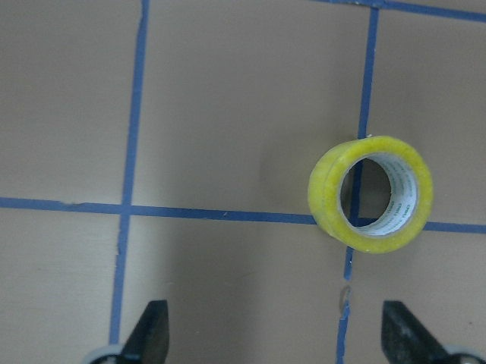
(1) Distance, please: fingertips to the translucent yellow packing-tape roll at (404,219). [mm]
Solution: 237 millimetres
